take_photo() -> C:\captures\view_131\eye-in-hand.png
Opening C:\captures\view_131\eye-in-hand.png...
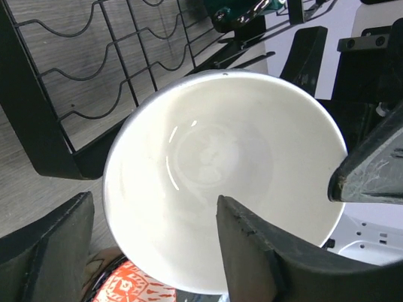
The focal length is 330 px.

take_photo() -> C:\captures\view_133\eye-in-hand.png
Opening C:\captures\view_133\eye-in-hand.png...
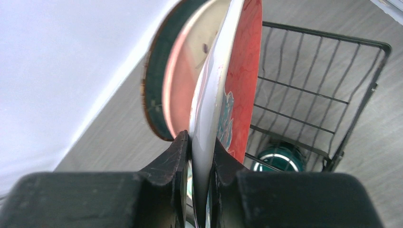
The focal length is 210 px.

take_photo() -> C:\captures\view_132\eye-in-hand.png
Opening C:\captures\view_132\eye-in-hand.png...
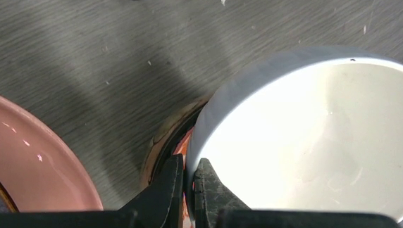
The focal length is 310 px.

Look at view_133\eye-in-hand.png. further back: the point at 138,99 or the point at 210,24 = point at 138,99
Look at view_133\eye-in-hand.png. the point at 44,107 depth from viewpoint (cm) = 54.7
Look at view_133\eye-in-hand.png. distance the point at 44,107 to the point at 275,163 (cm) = 59.5
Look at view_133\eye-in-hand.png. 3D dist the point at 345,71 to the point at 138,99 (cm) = 50.5
